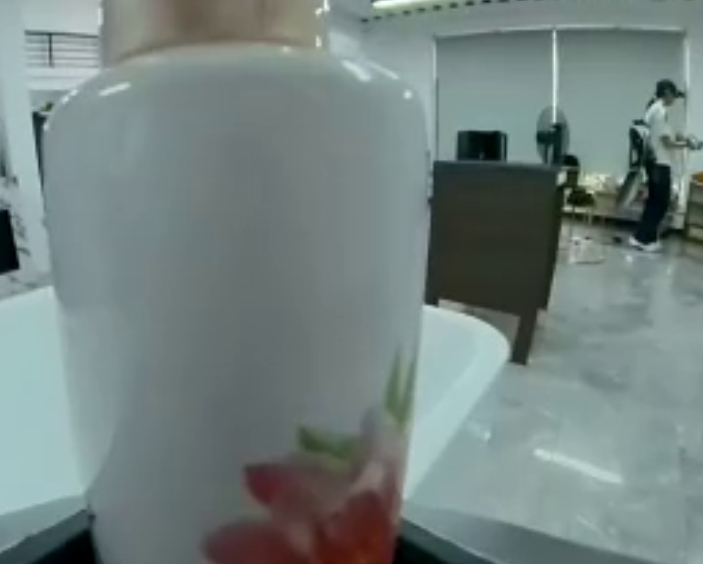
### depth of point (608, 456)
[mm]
About 1131 mm

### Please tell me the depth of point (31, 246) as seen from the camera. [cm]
About 217.9 cm

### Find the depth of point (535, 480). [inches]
About 40.8 in

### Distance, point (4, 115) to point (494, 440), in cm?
About 343.6 cm

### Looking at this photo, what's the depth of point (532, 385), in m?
About 1.503 m

